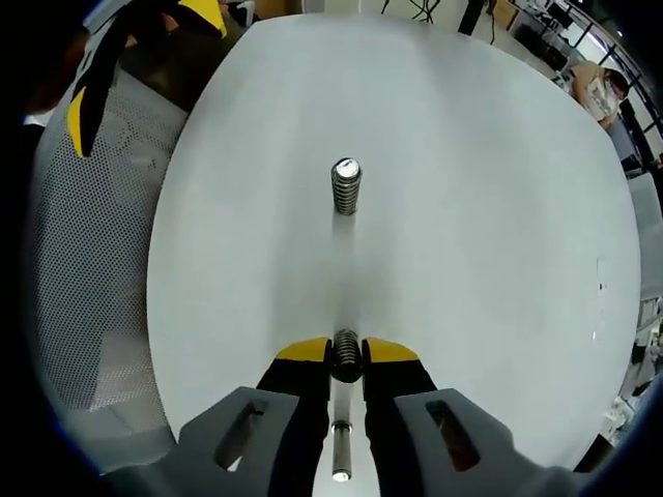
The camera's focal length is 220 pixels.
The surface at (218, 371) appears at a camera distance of 132 millimeters.
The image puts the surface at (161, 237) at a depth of 152 millimeters.
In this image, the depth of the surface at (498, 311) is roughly 141 millimeters.
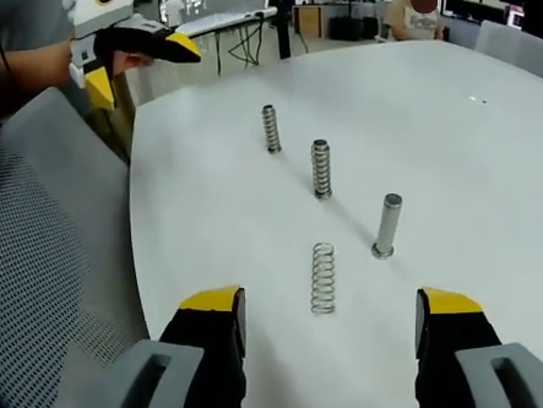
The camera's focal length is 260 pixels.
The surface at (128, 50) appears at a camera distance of 219 millimeters.
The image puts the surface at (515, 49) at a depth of 530 millimeters.
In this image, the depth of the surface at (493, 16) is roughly 2331 millimeters.
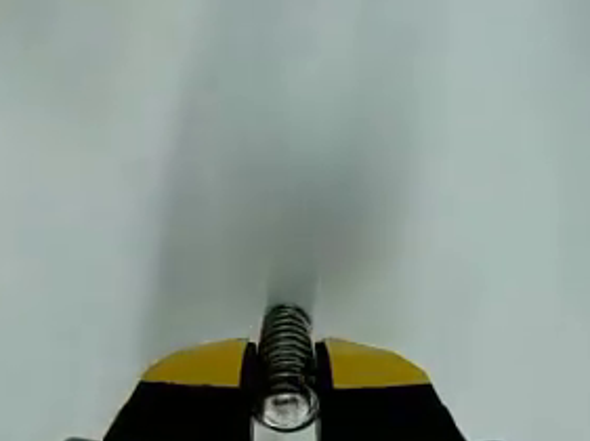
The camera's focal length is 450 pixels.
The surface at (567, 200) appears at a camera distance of 145 millimeters.
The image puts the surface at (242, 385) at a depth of 93 millimeters.
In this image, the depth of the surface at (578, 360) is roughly 150 millimeters.
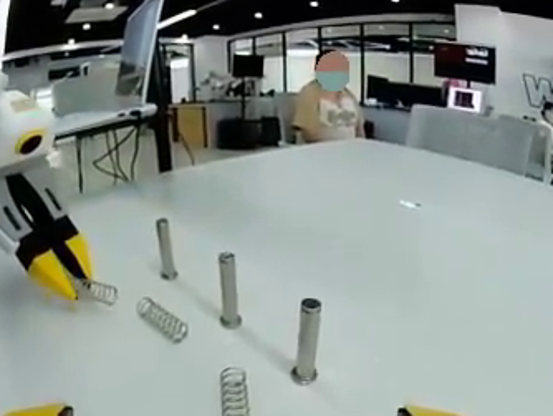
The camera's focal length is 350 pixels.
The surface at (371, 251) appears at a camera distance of 390 millimeters.
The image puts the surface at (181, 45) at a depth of 5146 millimeters.
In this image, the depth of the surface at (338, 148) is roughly 1080 millimeters.
